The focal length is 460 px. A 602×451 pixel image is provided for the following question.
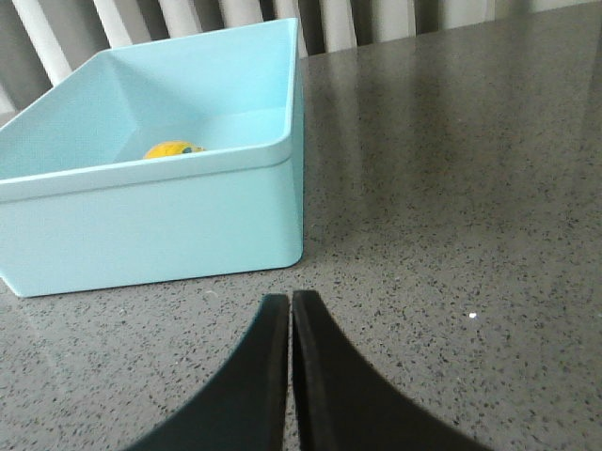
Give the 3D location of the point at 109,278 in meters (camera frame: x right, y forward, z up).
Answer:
(-0.137, 0.331, -0.053)

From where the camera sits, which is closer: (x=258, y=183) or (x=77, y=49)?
(x=258, y=183)

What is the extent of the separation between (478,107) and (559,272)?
0.253 m

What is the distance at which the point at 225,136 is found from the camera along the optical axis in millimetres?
533

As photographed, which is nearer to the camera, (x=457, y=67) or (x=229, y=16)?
(x=457, y=67)

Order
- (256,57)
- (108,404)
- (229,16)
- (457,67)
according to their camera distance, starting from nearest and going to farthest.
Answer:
(108,404) → (256,57) → (457,67) → (229,16)

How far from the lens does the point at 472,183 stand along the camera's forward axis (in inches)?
14.82

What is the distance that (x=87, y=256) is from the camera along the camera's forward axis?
1.038ft

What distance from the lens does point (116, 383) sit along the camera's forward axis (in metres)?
0.271

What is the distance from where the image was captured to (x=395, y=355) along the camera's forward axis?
254 millimetres

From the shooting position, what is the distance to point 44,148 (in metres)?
0.410

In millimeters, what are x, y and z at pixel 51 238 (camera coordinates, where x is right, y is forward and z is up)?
(-165, 306, -22)

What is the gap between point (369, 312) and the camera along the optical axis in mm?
282

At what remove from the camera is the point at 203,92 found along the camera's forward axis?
1.862ft

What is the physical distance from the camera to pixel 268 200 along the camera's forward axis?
28.8cm

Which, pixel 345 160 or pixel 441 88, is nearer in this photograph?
pixel 345 160

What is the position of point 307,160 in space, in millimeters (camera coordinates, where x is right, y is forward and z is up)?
(5, 459, 44)

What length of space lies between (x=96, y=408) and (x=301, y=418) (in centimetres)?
21.8

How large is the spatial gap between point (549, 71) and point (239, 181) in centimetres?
43.3

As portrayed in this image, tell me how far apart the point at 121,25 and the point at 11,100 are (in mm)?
231

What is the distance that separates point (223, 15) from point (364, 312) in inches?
23.11

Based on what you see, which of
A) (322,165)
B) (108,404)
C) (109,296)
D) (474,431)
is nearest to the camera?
(474,431)

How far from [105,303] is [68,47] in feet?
1.766
